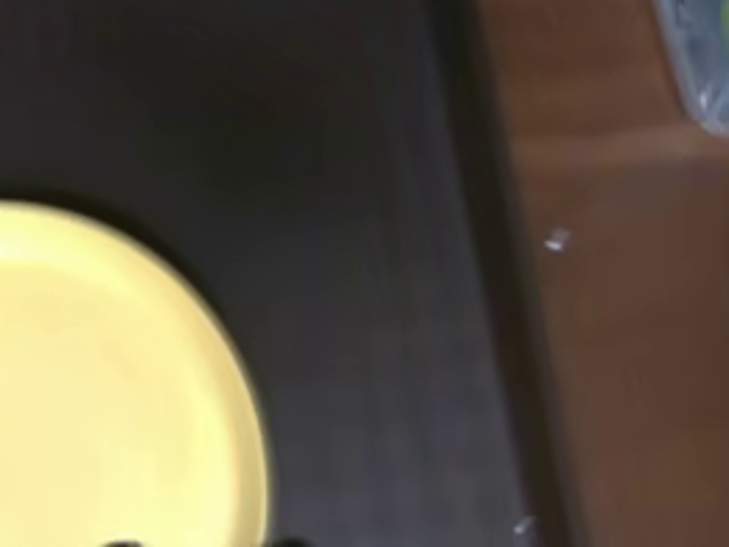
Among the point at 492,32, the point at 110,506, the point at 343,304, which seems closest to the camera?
the point at 110,506

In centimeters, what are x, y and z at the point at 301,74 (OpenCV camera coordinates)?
(-2.5, -7.4, 34.1)

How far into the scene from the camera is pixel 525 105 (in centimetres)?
35.6

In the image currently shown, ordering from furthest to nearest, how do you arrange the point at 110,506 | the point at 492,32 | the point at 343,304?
the point at 492,32 → the point at 343,304 → the point at 110,506

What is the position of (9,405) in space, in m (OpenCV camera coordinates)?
(-0.121, 0.045, 0.294)

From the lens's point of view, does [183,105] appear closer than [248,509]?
No

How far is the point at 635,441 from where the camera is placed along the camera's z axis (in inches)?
13.28

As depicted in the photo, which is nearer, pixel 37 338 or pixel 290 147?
pixel 37 338

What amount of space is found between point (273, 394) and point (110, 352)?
0.191ft

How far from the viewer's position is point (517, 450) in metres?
0.327

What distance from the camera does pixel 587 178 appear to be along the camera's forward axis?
0.354 metres

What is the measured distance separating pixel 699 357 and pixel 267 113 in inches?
6.92

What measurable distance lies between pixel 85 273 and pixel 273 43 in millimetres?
112

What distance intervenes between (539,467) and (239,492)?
0.337ft

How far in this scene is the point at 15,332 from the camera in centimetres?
30.0

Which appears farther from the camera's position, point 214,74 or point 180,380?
point 214,74

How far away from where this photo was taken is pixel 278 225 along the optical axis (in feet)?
1.076

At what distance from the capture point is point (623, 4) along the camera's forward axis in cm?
37.2

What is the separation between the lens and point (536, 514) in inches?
12.75

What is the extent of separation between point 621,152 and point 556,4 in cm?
6.3

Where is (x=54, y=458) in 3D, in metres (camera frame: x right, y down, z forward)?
(-0.104, 0.062, 0.293)

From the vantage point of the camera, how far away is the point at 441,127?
1.139 ft

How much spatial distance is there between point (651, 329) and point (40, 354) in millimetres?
216
